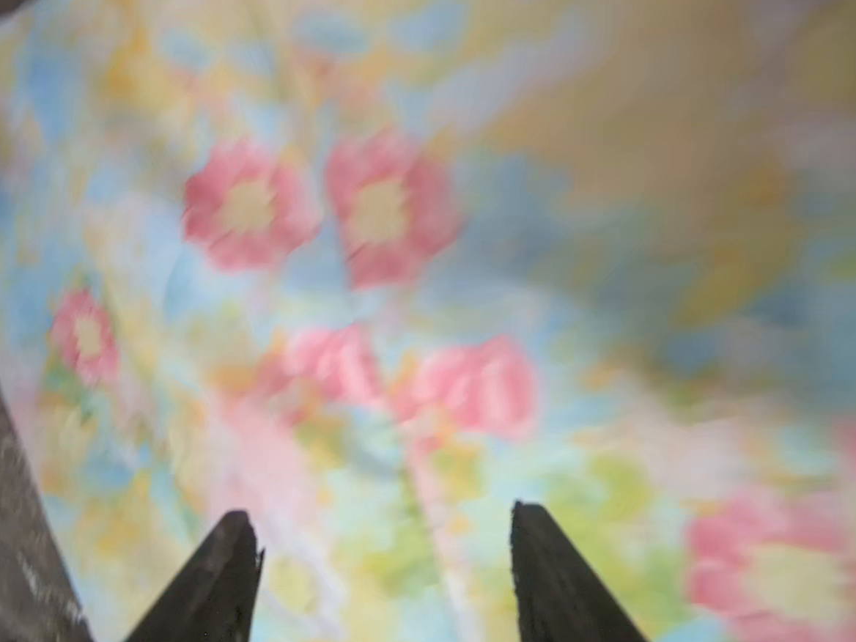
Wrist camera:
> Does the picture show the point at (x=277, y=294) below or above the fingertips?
above
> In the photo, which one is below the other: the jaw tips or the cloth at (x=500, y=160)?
the jaw tips
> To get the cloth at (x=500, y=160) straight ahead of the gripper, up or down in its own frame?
up
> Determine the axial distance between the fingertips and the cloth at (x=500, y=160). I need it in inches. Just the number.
2.9
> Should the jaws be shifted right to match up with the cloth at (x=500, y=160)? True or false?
true
